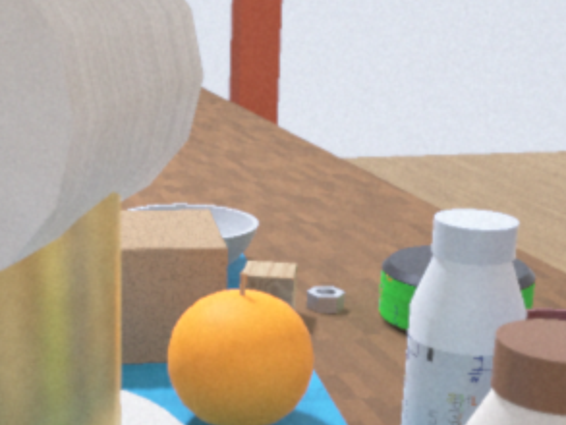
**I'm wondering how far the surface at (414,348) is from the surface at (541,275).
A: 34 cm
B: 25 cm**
A

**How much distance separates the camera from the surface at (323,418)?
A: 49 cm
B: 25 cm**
A

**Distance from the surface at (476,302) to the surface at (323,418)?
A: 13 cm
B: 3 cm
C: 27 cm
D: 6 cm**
A

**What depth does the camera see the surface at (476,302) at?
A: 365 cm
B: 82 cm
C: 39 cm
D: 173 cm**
C

